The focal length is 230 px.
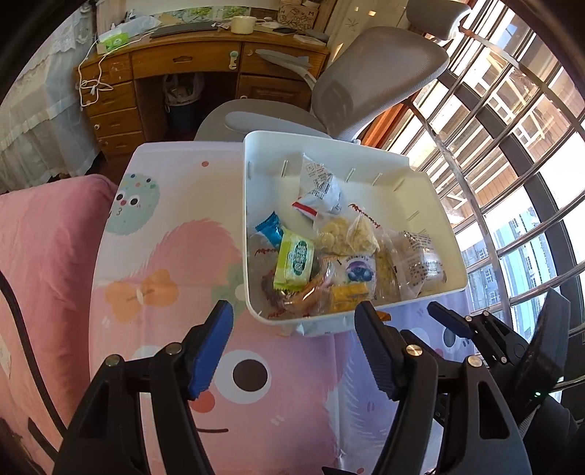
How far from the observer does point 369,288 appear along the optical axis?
0.809ft

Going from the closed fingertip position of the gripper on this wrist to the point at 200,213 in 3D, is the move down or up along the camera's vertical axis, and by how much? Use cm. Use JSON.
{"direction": "up", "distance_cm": 8.4}

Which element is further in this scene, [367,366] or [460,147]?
[460,147]

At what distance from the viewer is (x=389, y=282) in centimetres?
28.1

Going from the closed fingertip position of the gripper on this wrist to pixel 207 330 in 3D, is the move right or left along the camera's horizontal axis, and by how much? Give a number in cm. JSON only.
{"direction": "left", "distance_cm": 3.7}

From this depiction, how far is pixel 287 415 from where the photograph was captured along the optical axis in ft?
0.72

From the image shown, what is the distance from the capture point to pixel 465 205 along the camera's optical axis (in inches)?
19.21

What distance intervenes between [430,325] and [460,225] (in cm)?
32.9

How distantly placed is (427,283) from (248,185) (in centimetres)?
29.6

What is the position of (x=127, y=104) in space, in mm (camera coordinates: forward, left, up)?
(694, 784, 686)

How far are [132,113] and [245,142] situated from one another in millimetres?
1021

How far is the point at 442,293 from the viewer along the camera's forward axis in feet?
0.78

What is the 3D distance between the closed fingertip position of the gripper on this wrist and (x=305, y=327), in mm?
107

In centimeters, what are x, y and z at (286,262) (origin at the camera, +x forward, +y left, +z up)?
(24.1, 0.5, -1.5)

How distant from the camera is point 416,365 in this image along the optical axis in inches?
2.57

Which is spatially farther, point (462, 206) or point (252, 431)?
point (462, 206)

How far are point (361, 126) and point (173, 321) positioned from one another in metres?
0.54

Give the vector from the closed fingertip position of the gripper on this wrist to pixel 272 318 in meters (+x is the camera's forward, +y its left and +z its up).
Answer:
(0.126, 0.021, -0.049)

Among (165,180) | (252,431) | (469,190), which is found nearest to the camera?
(252,431)

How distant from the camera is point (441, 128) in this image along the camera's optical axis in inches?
19.94

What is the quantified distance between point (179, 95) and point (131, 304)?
130.8cm

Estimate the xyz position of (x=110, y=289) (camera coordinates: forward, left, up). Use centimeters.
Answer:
(22.7, 24.3, -5.7)

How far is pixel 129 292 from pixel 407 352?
304mm

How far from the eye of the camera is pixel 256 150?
0.985 ft

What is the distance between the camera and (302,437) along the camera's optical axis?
0.21m

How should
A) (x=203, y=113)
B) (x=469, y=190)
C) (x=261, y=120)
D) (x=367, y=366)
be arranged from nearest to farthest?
(x=367, y=366) < (x=261, y=120) < (x=469, y=190) < (x=203, y=113)

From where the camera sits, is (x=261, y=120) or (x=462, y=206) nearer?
(x=261, y=120)
